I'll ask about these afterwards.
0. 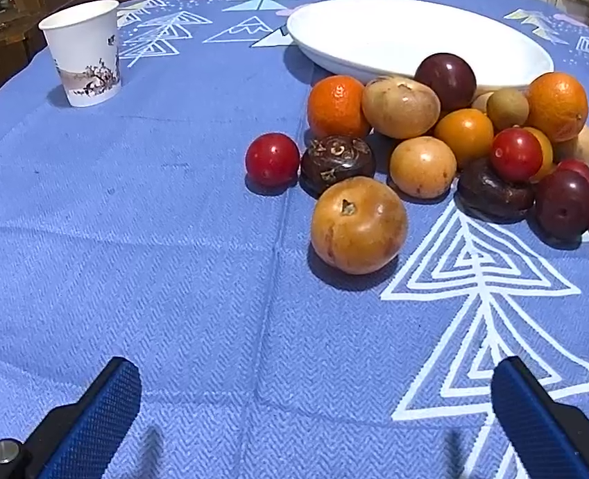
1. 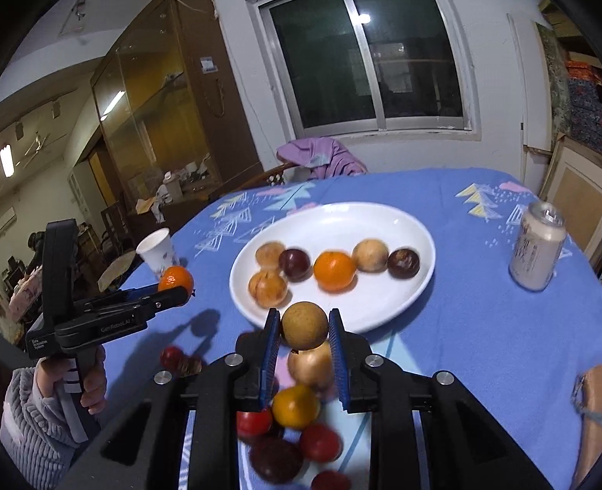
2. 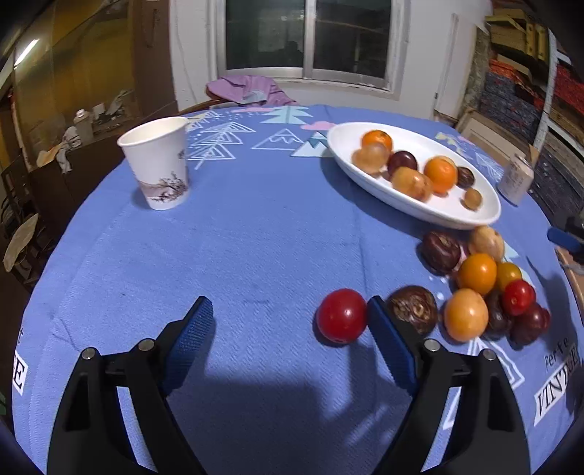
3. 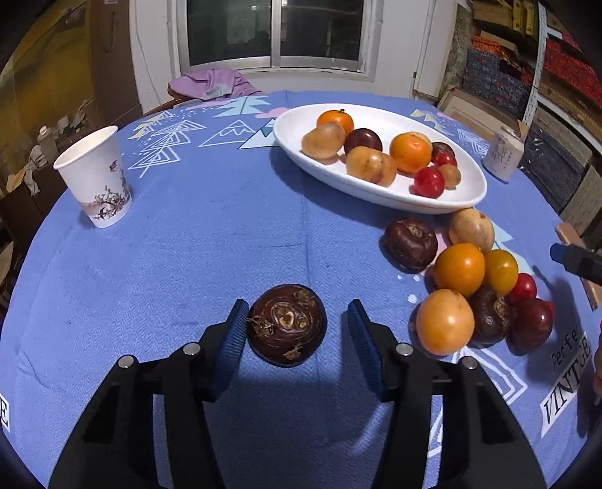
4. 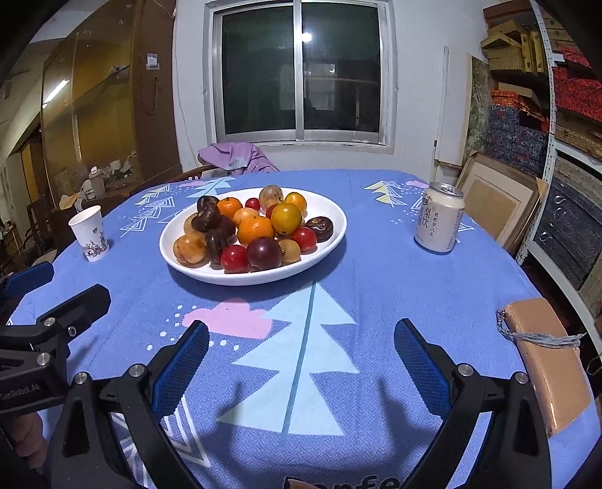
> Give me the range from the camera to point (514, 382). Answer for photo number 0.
Approx. 92 mm
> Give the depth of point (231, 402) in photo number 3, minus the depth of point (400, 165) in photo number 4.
-1205 mm
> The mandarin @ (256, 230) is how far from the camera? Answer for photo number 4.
Approx. 270 mm
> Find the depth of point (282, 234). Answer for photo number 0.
Approx. 221 mm
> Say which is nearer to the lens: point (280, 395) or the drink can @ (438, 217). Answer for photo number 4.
Point (280, 395)
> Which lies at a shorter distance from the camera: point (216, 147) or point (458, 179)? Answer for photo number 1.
Point (458, 179)
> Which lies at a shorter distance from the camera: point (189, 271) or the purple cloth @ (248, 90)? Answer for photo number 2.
Point (189, 271)
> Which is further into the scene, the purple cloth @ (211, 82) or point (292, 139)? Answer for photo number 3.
The purple cloth @ (211, 82)
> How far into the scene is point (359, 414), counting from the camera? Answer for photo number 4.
Approx. 133 mm
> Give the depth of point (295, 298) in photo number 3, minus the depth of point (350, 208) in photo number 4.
-298 mm
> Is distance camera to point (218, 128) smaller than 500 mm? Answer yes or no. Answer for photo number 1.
No
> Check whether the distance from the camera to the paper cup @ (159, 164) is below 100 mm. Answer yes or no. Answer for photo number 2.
No
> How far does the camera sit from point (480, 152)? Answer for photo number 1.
Approx. 968 mm
